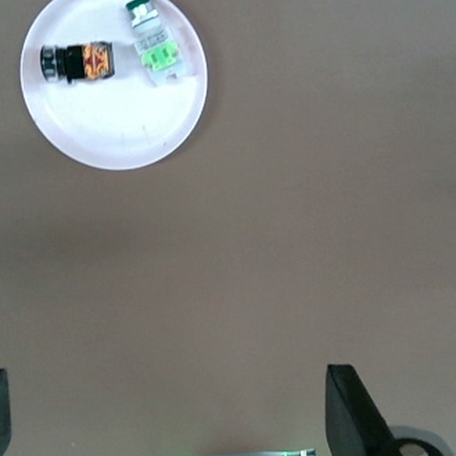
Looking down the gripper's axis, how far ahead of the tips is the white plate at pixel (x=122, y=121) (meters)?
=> Around 0.399 metres.
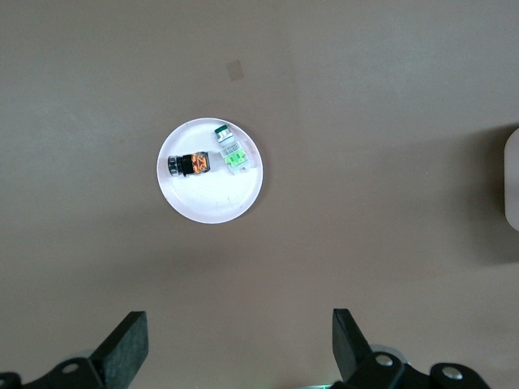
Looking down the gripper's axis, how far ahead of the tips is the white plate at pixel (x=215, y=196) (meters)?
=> Around 0.409 metres.
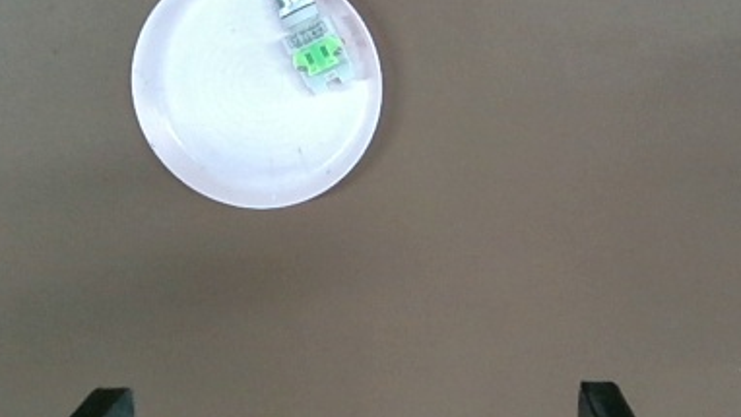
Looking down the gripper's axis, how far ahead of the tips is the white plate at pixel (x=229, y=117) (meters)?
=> Around 0.409 metres.
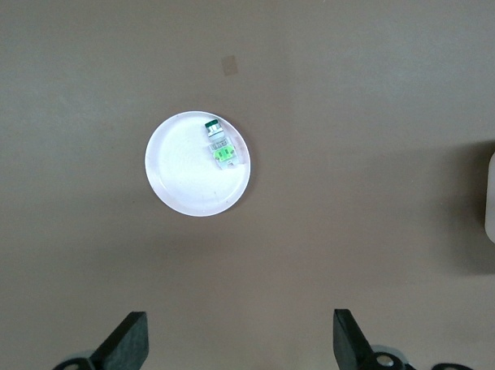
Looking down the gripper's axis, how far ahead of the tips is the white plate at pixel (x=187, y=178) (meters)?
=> Around 0.412 metres.
